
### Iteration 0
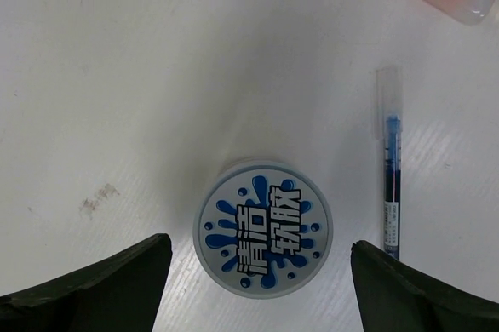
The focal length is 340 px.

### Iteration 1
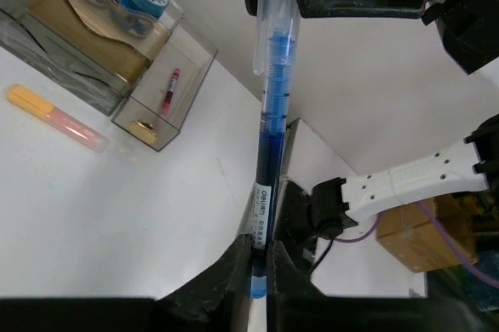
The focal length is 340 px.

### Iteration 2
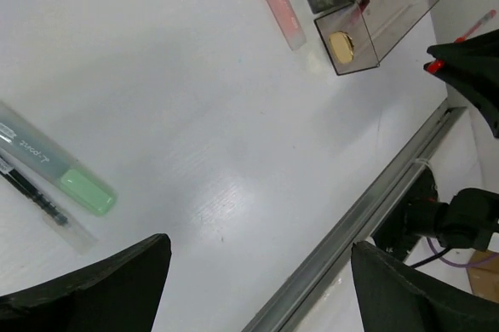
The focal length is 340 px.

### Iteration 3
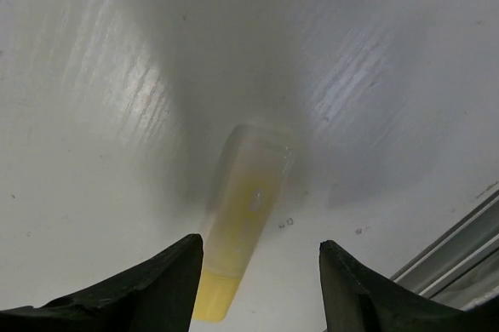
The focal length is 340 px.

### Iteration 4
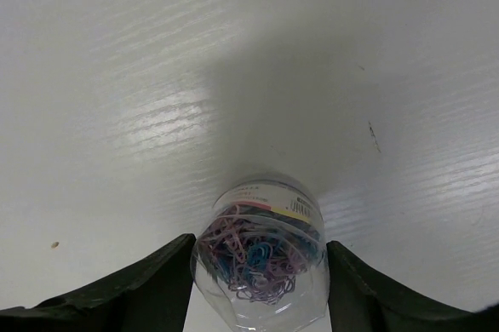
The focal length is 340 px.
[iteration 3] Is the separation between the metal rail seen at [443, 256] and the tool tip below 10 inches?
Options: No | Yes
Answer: Yes
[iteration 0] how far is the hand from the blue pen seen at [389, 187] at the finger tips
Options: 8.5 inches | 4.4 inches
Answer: 4.4 inches
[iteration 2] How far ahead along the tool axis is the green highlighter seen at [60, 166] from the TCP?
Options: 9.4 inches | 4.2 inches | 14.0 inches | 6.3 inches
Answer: 4.2 inches
